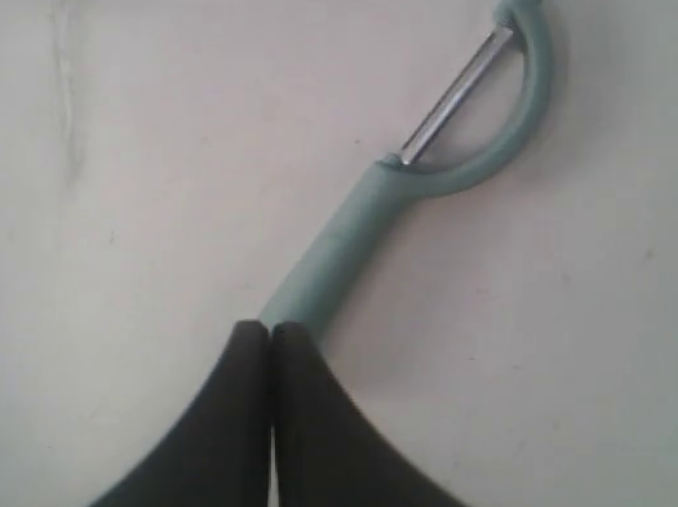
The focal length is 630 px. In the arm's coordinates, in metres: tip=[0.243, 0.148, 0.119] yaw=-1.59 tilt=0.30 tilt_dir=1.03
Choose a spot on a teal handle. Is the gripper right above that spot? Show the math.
Teal handle: at (309, 296)
Where the gripper would land: (339, 262)
Gap right in the image ≈ -0.010 m
Gap up in the image ≈ -0.013 m
Image right, in the arm's axes = (cos(yaw), sin(yaw)) = (cos(-1.59), sin(-1.59)) = (-0.019, -1.000)
Image up, in the arm's axes = (-sin(yaw), cos(yaw)) = (1.000, -0.019)
Move = gap right × image right + gap up × image up = -0.010 × (-0.019, -1.000) + (-0.013) × (1.000, -0.019) = (-0.013, 0.010) m
Target = tip + move = (0.243, 0.148) + (-0.013, 0.010) = (0.230, 0.158) m
Length of the move = √((-0.013)² + 0.010²) = 0.016 m
Lined up (within 0.02 m)? 0.016 < 0.02, so yes
